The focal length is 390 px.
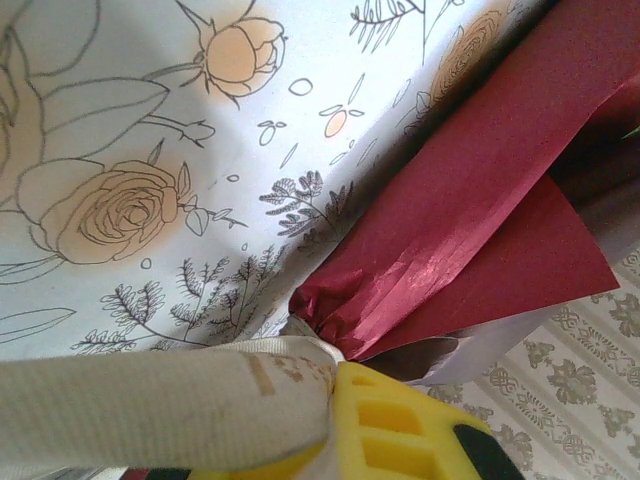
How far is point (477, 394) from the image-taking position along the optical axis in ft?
2.03

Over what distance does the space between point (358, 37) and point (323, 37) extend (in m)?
0.01

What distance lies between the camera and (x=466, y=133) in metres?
0.14

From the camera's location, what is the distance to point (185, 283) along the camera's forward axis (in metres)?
0.12

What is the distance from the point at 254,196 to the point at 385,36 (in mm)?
56

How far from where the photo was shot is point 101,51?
5.4 cm

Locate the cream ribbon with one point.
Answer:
(150, 401)

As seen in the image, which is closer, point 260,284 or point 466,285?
point 466,285

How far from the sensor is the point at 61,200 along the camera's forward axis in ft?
0.21

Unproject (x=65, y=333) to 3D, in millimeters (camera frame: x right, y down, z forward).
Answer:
(-61, 22, 91)

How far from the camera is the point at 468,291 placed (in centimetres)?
13.3

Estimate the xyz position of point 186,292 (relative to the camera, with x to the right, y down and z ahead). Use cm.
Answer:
(-4.3, 1.6, 12.1)

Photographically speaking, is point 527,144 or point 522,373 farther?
point 522,373

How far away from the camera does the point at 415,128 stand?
0.17m

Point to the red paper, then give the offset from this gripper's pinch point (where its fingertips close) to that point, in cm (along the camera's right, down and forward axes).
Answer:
(480, 169), offset (5.3, -5.9, 4.1)

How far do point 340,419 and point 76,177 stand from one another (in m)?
0.06

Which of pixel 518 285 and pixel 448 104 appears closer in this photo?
pixel 518 285

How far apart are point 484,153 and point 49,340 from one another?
14.0 cm

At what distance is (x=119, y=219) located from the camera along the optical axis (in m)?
0.08
